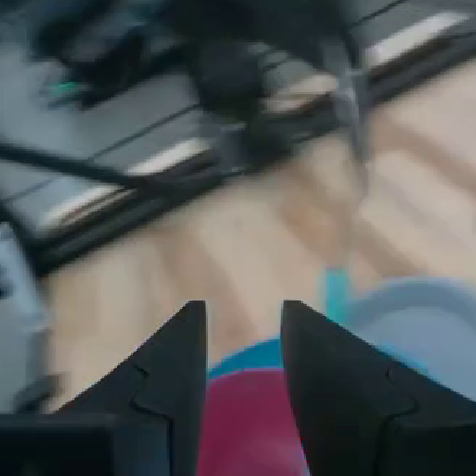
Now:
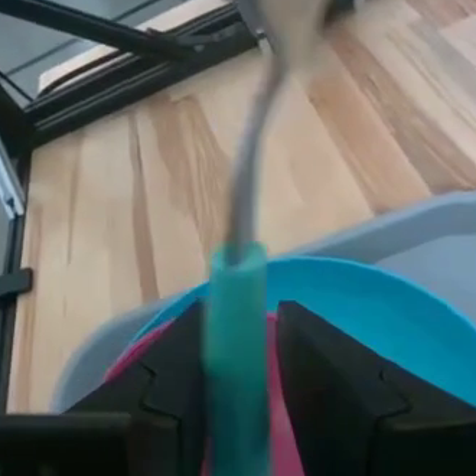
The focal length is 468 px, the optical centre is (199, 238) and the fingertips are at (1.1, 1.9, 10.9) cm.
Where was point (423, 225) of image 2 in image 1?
[383, 303]
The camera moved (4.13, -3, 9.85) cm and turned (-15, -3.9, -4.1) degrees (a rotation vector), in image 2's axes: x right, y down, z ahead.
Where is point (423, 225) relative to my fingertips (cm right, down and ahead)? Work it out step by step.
In image 1: (383, 303)
Lens distortion: small
With the camera's turn undone = (383, 303) rotated by (15, 3.9, 4.1) degrees = (419, 194)
Disparity in y = 194 - 225 = -31 px
Pixels from centre = 194 - 238 = -44 px
Depth = (focal length * move down - pixels from centre * move ahead) / disparity = (468 * (-3) - (-44) * 9.85) / (-31) = (-1404 - (-433.4)) / (-31) = -970.6 / (-31) = 31.3 cm
Right of the camera ≈ 15.1 cm
Down from the camera ≈ -0.8 cm
From the fingertips = (right, down, depth) - fingertips = (15.1, -0.8, 31.3) - (1.1, 1.9, 10.9) = (14.0, -2.7, 20.4) cm
If I closed now, would that point be between the fingertips? no
